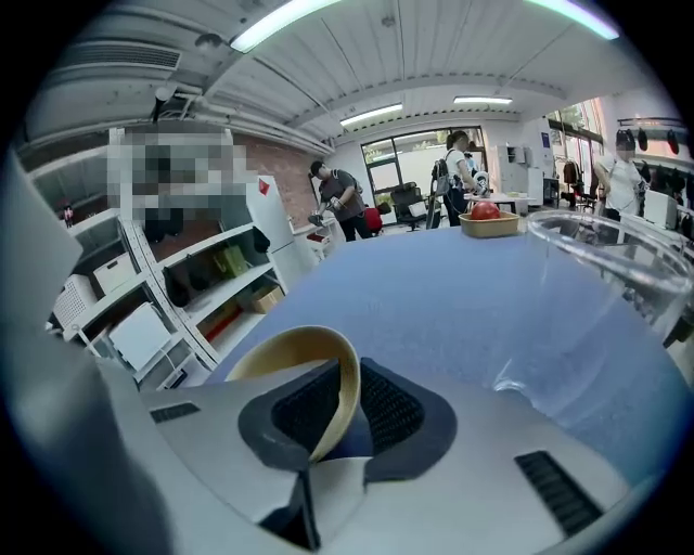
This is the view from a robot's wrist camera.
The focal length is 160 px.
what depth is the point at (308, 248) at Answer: 2.412 m
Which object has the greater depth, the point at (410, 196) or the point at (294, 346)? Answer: the point at (410, 196)
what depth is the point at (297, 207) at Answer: 3.009 m
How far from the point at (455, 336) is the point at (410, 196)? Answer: 3.458 m
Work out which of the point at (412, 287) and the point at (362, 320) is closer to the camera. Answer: the point at (362, 320)
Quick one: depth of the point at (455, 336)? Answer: 0.155 m
